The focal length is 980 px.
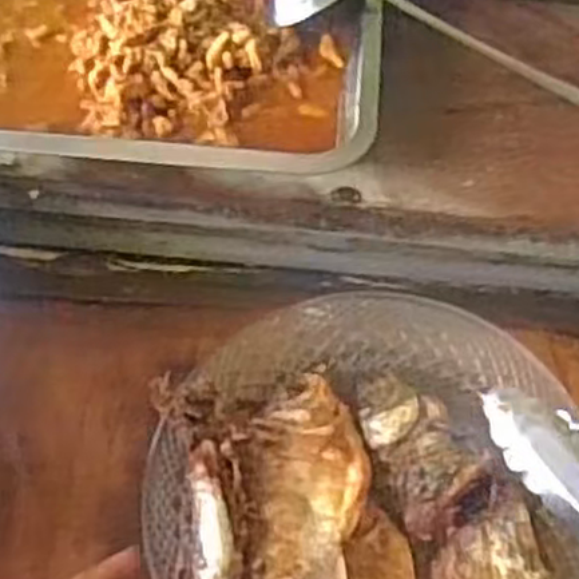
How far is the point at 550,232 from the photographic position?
1.802ft

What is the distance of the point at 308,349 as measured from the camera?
54.1 cm

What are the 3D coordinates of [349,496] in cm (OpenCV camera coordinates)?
(2.9, 9.7, 47.2)

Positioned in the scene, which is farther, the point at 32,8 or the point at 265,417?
the point at 32,8

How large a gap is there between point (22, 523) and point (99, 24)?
301 mm

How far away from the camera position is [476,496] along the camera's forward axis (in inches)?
18.82

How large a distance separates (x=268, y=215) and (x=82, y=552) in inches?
8.04

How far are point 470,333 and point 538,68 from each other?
18.9 centimetres

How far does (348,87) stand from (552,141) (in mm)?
128

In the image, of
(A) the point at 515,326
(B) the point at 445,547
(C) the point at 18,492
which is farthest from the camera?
(A) the point at 515,326

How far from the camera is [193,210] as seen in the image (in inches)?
22.18

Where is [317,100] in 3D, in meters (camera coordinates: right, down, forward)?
(0.017, -0.112, 0.578)

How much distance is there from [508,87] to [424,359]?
0.184 m

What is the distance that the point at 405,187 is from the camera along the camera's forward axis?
56.8 cm

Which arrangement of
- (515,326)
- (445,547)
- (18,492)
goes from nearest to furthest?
(445,547), (18,492), (515,326)

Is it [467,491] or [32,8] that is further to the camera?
[32,8]

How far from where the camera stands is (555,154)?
0.578 meters

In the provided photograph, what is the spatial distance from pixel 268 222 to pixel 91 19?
0.182 meters

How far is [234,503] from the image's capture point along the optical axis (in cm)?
47.0

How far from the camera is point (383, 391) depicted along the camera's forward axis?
50.9cm

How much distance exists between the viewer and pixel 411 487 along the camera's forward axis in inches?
18.83

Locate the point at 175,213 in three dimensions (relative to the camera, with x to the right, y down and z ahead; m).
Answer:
(-0.065, -0.044, 0.561)

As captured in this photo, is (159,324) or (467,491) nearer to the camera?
(467,491)
